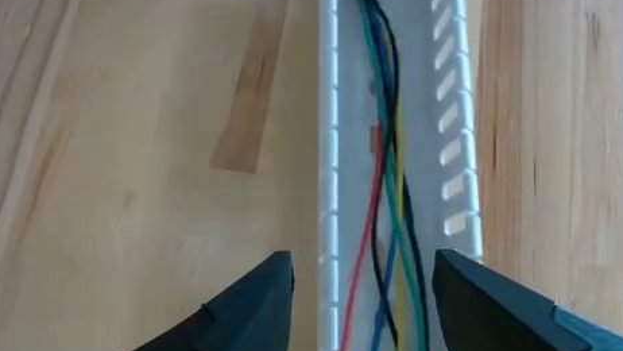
Q: Let me know the depth of the spot at [496, 326].
A: About 0.073 meters.
Q: Could you estimate how far the spot at [12, 10] is from the camera?
A: About 0.198 meters.
Q: Q: distance between the spot at [12, 10] and the spot at [4, 81]?
A: About 0.033 meters.
Q: How far off is the spot at [372, 116] from whoever took this picture?
A: About 0.186 meters.
Q: the camera and the spot at [93, 157] less than 0.08 meters apart? (Y/N)
A: N.
Q: How far is the spot at [4, 81] from me, looking through this camera?
A: About 0.190 meters.
Q: need distance the spot at [190, 240] to the spot at [372, 116]
A: About 0.090 meters.
Q: Estimate how far the spot at [496, 326] lies from the spot at [93, 157] in the physical scene.
A: About 0.165 meters.
